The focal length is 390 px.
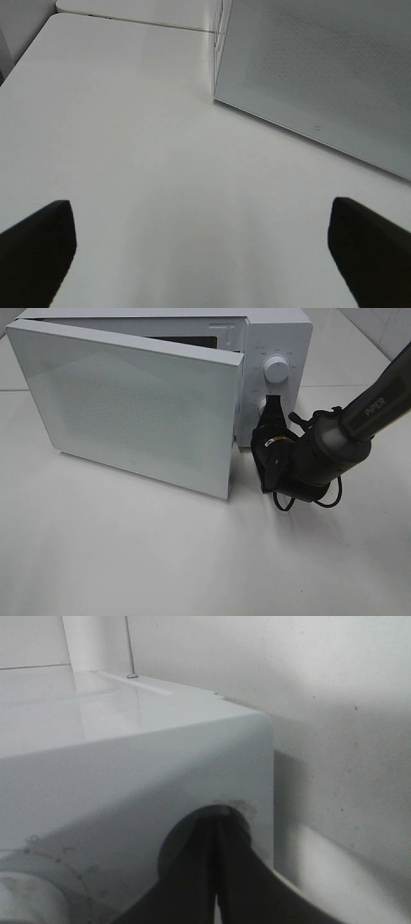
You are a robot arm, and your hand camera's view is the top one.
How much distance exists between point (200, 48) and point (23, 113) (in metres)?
0.28

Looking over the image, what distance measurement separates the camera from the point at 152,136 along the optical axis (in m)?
0.47

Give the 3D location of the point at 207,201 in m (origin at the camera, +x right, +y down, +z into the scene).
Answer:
(-0.002, 0.047, 0.404)

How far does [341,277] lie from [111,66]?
0.51 metres

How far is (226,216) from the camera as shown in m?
0.39

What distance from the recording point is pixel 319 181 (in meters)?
0.44

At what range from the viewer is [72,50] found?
569 millimetres

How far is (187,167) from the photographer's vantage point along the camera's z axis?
1.430 ft

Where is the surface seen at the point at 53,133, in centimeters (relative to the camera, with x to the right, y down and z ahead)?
(-17.8, -2.6, 44.7)

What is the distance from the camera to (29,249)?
8.8cm

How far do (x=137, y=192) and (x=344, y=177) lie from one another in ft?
0.77

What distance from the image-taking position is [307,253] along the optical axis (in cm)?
37.2

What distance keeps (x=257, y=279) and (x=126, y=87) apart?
0.31 meters

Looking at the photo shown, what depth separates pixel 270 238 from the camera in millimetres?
382

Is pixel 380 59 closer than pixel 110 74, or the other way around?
pixel 380 59

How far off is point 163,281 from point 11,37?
41.6 centimetres

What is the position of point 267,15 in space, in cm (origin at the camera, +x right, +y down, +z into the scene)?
(5.7, -14.0, 39.1)

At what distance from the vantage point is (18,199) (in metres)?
0.38

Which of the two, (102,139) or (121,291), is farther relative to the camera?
(102,139)

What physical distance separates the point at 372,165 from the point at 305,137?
8.5cm

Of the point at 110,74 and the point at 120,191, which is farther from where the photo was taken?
the point at 110,74
